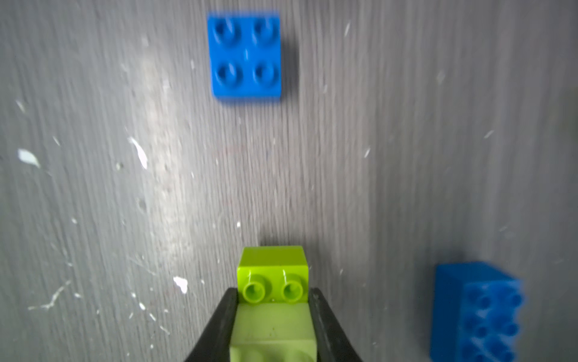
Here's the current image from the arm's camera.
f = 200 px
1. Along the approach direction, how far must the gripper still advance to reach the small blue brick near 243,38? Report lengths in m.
roughly 0.041 m
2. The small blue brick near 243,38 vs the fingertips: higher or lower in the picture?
higher
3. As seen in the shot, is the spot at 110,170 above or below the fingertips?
above
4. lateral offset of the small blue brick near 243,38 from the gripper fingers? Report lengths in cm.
left by 1.6 cm
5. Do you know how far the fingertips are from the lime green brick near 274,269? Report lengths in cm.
roughly 1.7 cm
